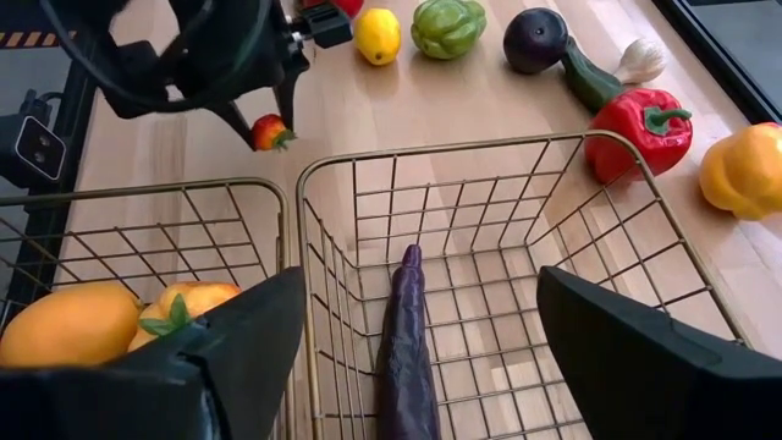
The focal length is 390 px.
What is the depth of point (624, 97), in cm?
34.9
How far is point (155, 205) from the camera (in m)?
0.35
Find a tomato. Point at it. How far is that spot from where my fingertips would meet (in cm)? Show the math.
Where the fingertips would meet: pixel (428, 287), depth ≈ 10.9 cm
Tomato: pixel (270, 132), depth ≈ 34.2 cm
Ahead = object depth - fingertip depth = 34.2 - 10.9 = 23.3 cm
Right of the fingertips ≈ -11.5 cm
Down from the fingertips ≈ -9.5 cm
Straight-line distance = √(ahead² + right² + down²) = √(23.3² + (-11.5)² + (-9.5)²) = 27.7 cm
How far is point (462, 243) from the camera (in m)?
0.35
